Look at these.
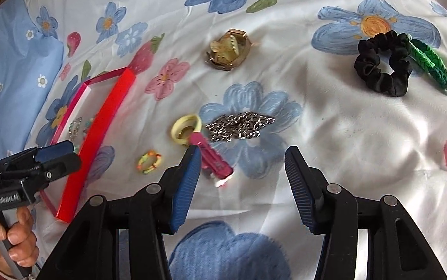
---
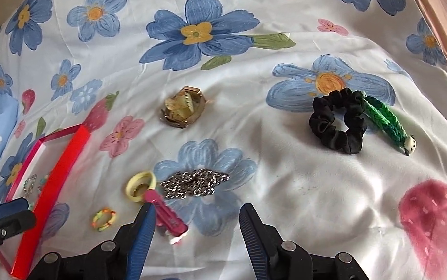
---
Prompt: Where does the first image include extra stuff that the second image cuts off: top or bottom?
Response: bottom

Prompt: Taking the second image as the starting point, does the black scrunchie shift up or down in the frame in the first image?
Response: up

